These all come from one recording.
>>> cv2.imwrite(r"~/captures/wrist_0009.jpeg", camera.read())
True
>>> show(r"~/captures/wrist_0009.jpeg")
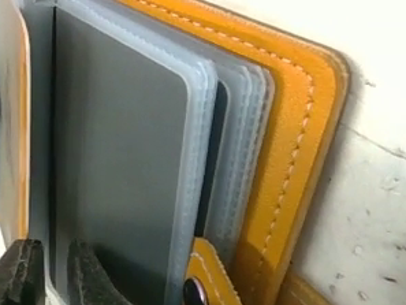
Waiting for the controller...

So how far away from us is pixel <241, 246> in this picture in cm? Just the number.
11.6
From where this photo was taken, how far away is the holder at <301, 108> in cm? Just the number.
9.9
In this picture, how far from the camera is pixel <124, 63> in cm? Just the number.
11.5
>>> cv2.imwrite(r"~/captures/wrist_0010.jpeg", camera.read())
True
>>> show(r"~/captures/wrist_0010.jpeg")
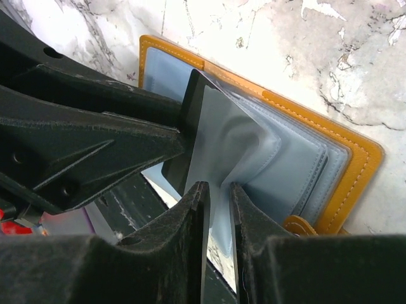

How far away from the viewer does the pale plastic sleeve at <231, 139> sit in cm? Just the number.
14.7
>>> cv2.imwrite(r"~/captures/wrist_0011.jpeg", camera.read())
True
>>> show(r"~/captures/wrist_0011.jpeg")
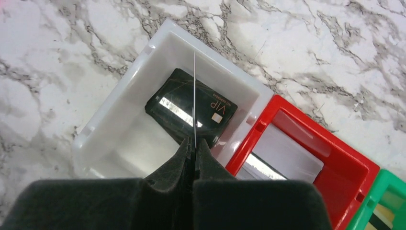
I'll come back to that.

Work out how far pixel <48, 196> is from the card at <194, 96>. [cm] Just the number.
21.9
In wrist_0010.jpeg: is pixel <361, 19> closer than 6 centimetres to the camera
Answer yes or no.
no
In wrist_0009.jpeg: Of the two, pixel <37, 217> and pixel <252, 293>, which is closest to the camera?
pixel <252, 293>
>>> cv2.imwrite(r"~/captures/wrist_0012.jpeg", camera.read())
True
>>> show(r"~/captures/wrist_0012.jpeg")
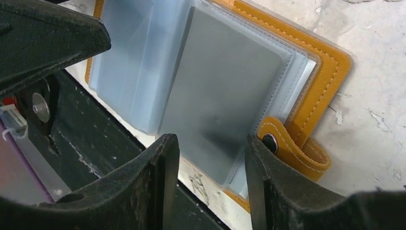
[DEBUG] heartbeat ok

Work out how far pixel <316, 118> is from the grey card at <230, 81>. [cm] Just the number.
4.4
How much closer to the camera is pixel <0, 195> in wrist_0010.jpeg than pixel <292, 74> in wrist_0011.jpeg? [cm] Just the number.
12.3
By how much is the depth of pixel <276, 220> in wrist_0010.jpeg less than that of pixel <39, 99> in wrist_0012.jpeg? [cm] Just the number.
15.1
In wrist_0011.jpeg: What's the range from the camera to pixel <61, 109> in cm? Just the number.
25.4
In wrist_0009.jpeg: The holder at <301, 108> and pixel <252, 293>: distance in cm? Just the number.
3.9
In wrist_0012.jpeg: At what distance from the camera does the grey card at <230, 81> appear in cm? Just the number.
14.6
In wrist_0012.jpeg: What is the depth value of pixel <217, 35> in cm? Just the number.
14.3
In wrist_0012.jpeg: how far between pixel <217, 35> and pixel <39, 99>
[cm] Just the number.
22.0
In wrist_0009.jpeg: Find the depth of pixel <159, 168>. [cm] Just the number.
11.3
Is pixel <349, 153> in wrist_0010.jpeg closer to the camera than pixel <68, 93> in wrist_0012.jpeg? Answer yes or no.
yes
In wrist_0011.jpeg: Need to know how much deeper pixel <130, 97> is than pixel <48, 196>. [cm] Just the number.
17.1
